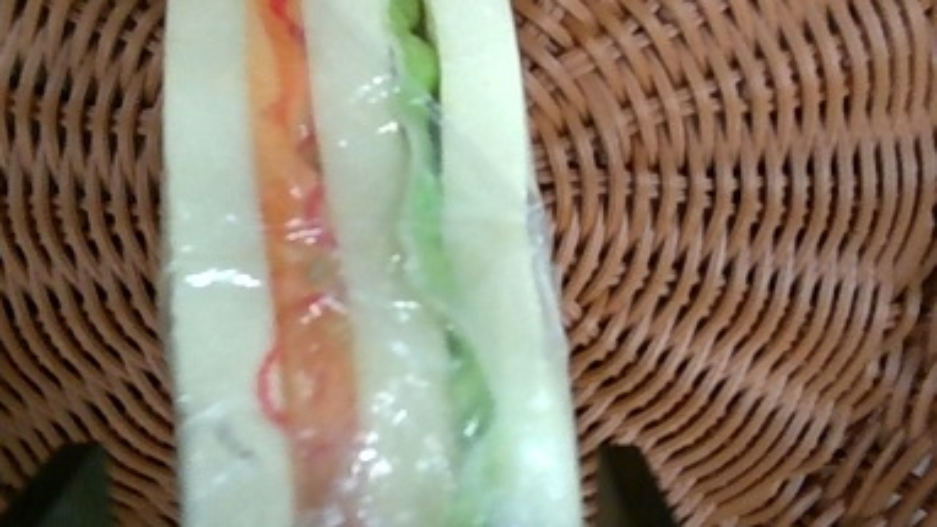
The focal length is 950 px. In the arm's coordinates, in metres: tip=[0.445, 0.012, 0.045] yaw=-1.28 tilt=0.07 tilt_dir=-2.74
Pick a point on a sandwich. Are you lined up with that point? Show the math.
Sandwich: pixel (366, 378)
Where the gripper would land: (358, 471)
Gap right in the picture ≈ 0.004 m
Gap up in the picture ≈ 0.036 m
Picture right, in the arm's axes = (cos(yaw), sin(yaw)) = (cos(-1.28), sin(-1.28)) = (0.287, -0.958)
Picture up, in the arm's axes = (-sin(yaw), cos(yaw)) = (0.958, 0.287)
Move = gap right * picture right + gap up * picture up = 0.004 * (0.287, -0.958) + 0.036 * (0.958, 0.287) = (0.036, 0.006) m
Target = tip + move = (0.445, 0.012) + (0.036, 0.006) = (0.481, 0.018) m
Length of the move = sqrt(0.036^2 + 0.006^2) = 0.036 m
Lined up (within 0.02 m)? 0.036 >= 0.02, so no
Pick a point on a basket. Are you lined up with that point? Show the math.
Basket: pixel (864, 55)
Where the gripper would land: (358, 471)
Gap right in the picture ≈ 0.093 m
Gap up in the picture ≈ 0.067 m
Picture right, in the arm's axes = (cos(yaw), sin(yaw)) = (cos(-1.28), sin(-1.28)) = (0.287, -0.958)
Picture up, in the arm's axes = (-sin(yaw), cos(yaw)) = (0.958, 0.287)
Move = gap right * picture right + gap up * picture up = 0.093 * (0.287, -0.958) + 0.067 * (0.958, 0.287) = (0.091, -0.070) m
Target = tip + move = (0.445, 0.012) + (0.091, -0.070) = (0.536, -0.058) m
Length of the move = sqrt(0.091^2 + (-0.070)^2) = 0.115 m
Lined up (within 0.02 m)? 0.115 >= 0.02, so no
